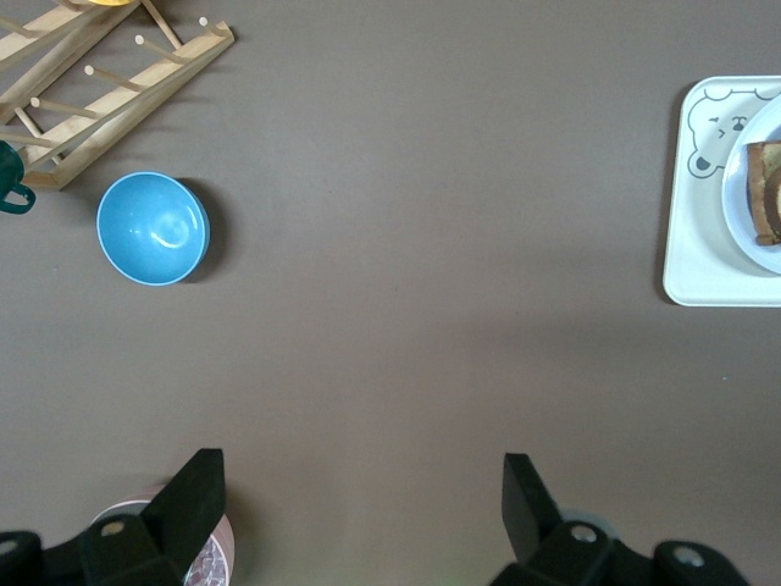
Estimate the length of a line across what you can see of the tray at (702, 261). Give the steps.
Physical span: about 26.9 cm
Edges: (721, 77), (721, 305)
Span in pixels = 305 - 77 = 228 px
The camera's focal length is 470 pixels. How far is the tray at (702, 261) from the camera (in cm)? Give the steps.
Depth = focal length * physical span / span in pixels = 470 * 26.9 / 228 = 55.5 cm
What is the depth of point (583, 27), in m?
0.54
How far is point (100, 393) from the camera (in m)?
0.65
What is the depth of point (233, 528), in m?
0.68
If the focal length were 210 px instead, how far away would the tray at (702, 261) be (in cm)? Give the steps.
Depth = focal length * physical span / span in pixels = 210 * 26.9 / 228 = 24.8 cm
